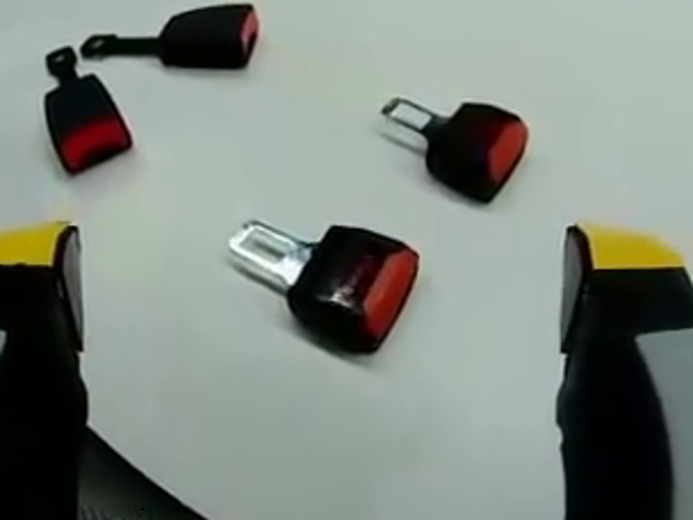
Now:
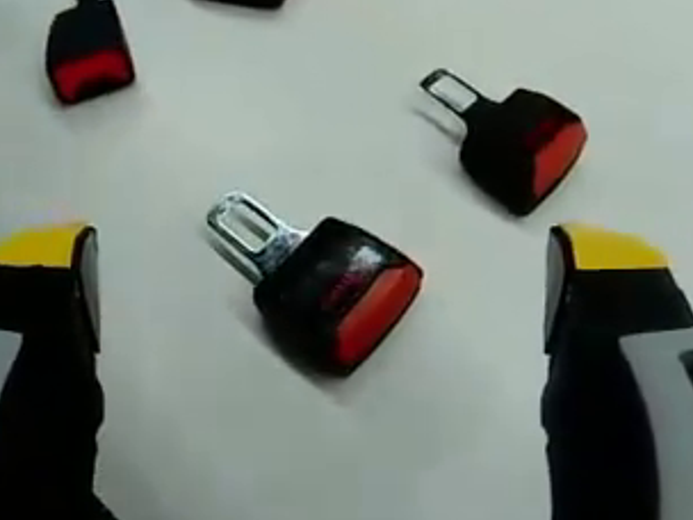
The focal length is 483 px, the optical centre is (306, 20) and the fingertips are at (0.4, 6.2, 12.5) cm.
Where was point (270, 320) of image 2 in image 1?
[302, 318]
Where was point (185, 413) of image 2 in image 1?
[238, 410]
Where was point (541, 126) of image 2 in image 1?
[488, 130]
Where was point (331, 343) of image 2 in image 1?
[357, 325]
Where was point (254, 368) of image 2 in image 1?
[293, 361]
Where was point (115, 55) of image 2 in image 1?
[112, 123]
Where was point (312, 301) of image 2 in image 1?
[335, 296]
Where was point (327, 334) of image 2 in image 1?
[352, 318]
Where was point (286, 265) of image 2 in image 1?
[306, 271]
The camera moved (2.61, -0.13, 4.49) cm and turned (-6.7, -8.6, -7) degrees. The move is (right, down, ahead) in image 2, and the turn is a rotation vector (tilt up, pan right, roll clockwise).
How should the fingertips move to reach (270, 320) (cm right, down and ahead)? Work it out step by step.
In image 1: (302, 318)
Lens distortion: noticeable, but triangulation still works here
With the camera's turn undone = (302, 318) rotated by (6.7, 8.6, 7) degrees = (342, 248)
Shift in x = 342 - 270 = 72 px
Pixels from centre = 342 - 306 = 36 px
Depth = (focal length · move right - pixels from centre · move ahead) / shift = (483 · 2.61 - 36 · 4.49) / 72 = (1260.63 - 161.64) / 72 = 1098.99 / 72 = 15.3 cm
Right of the camera ≈ -1.3 cm
Down from the camera ≈ 11.1 cm
From the fingertips = (right, down, depth) - fingertips = (-1.3, 11.1, 15.3) - (0.4, 6.2, 12.5) = (-1.7, 4.9, 2.8) cm
Would the fingertips close on that exact spot? no
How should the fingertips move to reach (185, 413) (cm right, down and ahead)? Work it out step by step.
In image 1: (238, 410)
Lens distortion: noticeable, but triangulation still works here
With the camera's turn undone = (238, 410) rotated by (6.7, 8.6, 7) degrees = (274, 314)
Shift in y = 314 - 413 = -99 px
Pixels from centre = 314 - 20 = 294 px
Depth = (focal length · move down - pixels from centre · move ahead) / shift = (483 · (-0.13) - 294 · 4.49) / (-99) = (-62.79 - 1320.06) / (-99) = -1382.85 / (-99) = 14.0 cm
Right of the camera ≈ -4.8 cm
Down from the camera ≈ 15.7 cm
From the fingertips = (right, down, depth) - fingertips = (-4.8, 15.7, 14.0) - (0.4, 6.2, 12.5) = (-5.2, 9.5, 1.5) cm
Would the fingertips close on that exact spot? no
